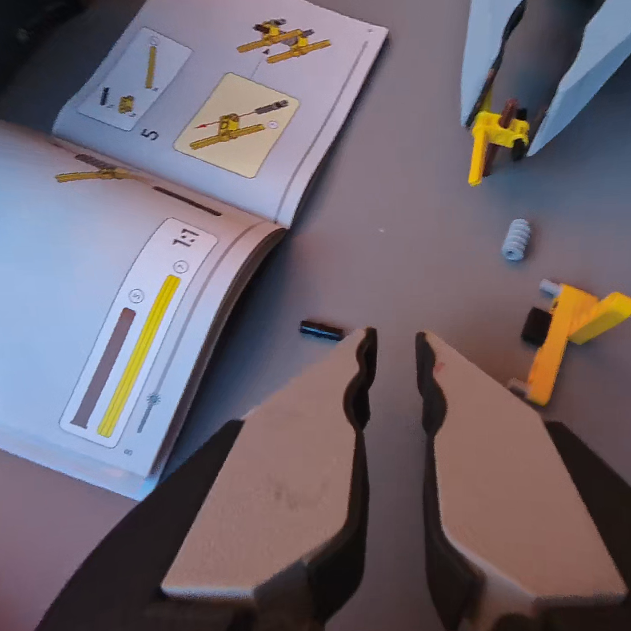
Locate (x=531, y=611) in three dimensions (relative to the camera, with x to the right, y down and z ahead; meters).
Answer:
(0.029, 0.040, 0.053)

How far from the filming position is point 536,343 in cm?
17.8

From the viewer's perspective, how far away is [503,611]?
0.186 ft

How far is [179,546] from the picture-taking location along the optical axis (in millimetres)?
70

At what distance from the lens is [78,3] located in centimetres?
24.4

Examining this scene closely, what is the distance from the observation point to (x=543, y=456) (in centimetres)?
7.7

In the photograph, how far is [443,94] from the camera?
0.760 feet

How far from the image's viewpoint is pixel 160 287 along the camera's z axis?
16.2 centimetres

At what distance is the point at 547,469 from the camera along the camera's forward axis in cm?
7.4

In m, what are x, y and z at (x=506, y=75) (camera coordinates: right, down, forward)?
(0.100, -0.118, 0.236)

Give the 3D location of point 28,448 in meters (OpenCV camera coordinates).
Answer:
(-0.091, 0.046, 0.167)

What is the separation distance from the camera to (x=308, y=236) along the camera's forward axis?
20.4 centimetres

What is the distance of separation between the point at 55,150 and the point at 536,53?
224 mm
